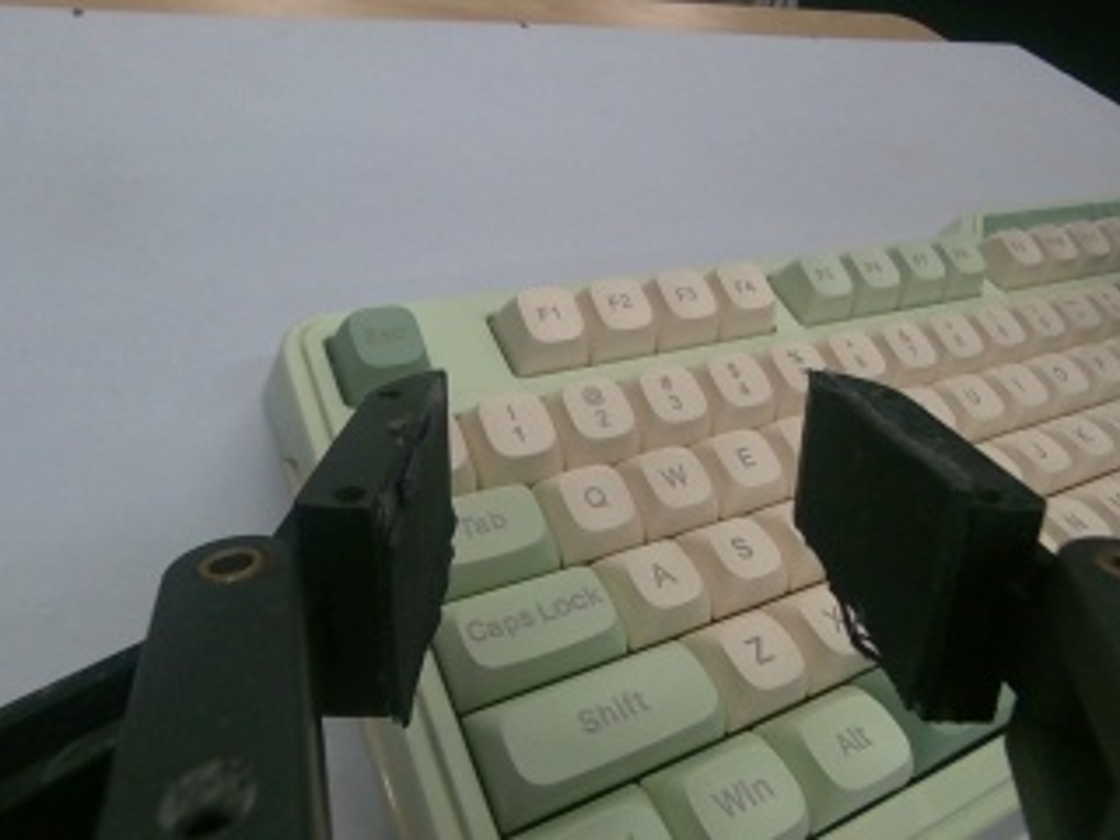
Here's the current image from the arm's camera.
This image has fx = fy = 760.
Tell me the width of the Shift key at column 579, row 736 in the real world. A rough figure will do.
Approx. 16 millimeters.
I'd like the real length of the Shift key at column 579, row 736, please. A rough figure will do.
Approx. 40 millimeters.
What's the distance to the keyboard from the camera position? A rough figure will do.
Approx. 122 millimeters.
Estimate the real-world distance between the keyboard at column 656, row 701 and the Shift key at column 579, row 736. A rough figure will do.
Approx. 15 millimeters.
